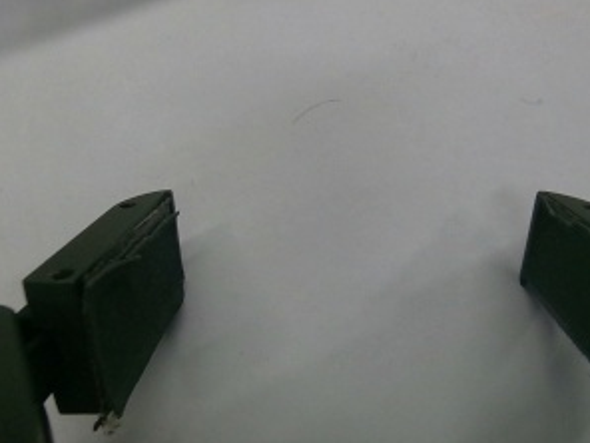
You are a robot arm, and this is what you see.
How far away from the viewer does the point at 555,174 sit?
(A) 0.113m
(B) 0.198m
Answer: (A) 0.113m
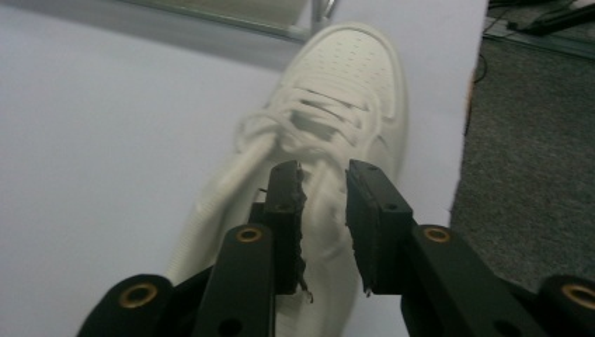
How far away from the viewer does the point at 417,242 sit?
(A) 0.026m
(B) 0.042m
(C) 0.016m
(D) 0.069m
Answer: (D) 0.069m
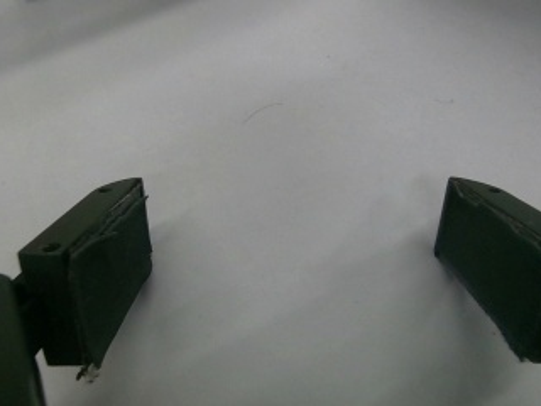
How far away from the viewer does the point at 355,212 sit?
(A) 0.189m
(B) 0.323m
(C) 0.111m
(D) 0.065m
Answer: (C) 0.111m
